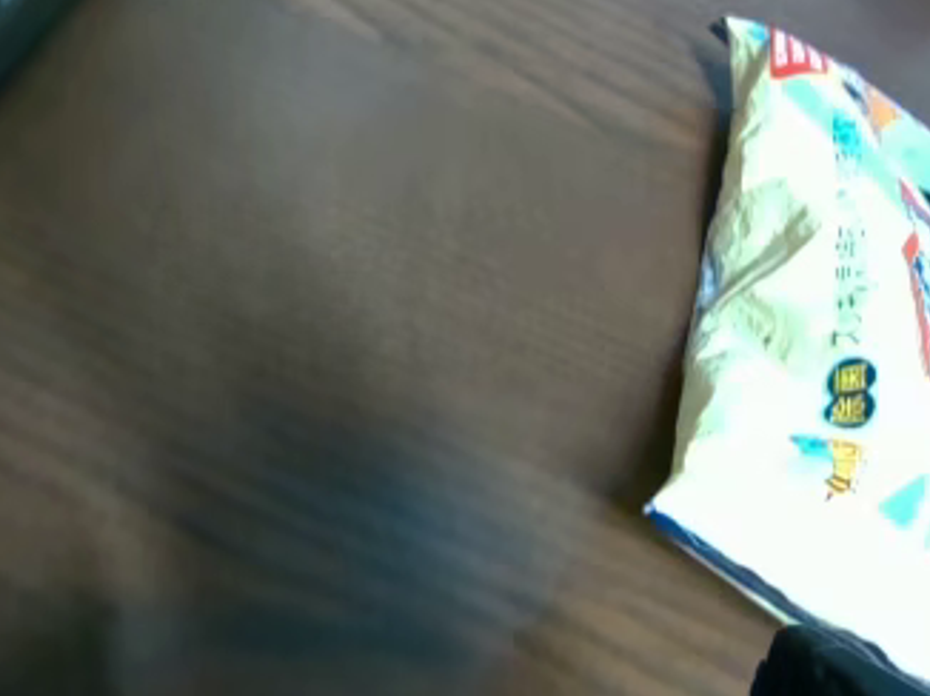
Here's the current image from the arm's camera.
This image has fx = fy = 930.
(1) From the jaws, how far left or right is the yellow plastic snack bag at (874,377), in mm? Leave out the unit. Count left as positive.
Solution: -127
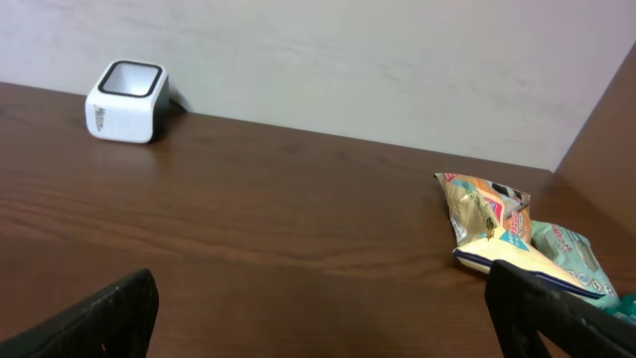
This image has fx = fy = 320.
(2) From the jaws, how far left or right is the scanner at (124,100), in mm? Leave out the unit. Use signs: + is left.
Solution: 259
